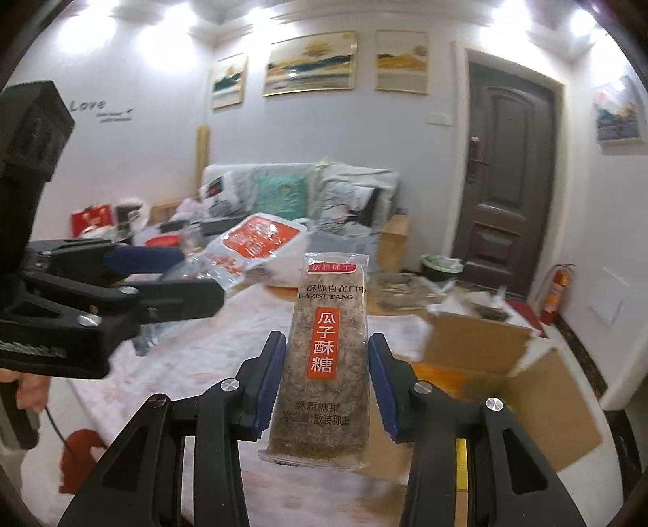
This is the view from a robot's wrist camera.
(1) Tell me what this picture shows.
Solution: A black gripper holds a clear packet of food with a red label over a cluttered table in a white-walled living room.
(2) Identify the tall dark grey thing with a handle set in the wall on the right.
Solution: It is a closed door with raised panels.
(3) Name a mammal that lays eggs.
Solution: The platypus is a mammal that lays eggs.
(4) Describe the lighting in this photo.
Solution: Bright, with glaring ceiling lights.
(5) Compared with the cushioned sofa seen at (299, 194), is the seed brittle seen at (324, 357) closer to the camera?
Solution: yes
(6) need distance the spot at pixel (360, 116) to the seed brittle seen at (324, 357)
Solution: ~6.3 feet
